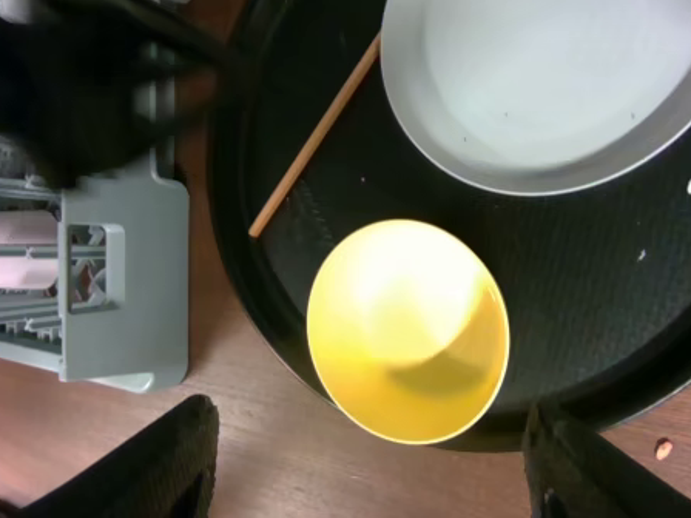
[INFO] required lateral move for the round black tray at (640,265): right
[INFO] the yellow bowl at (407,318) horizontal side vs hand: right
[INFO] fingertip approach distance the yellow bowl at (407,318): 18.5 centimetres
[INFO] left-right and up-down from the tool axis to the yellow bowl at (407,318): 2.3 centimetres to the right, 9.9 centimetres down
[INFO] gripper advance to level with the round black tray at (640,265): 15.8 centimetres
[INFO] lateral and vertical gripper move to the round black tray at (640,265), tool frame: 14.1 centimetres to the right, 4.9 centimetres down
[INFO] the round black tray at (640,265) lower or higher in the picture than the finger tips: higher
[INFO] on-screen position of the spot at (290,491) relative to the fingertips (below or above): below
